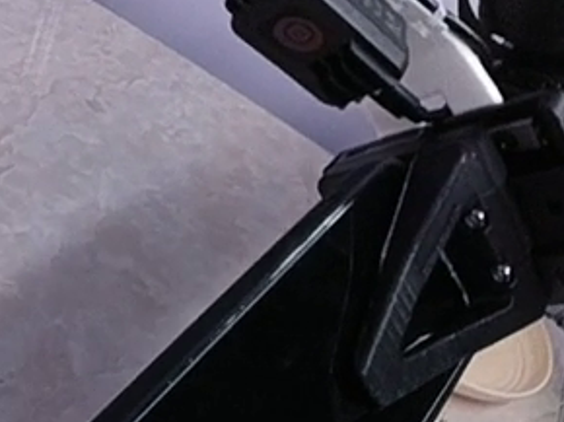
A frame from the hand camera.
| the surface at (x=102, y=109)-the surface at (x=32, y=191) closer to camera | the surface at (x=32, y=191) |
| the surface at (x=284, y=179) camera depth | 607 millimetres |
| nearer of the surface at (x=506, y=45) and the surface at (x=92, y=234) | the surface at (x=506, y=45) |
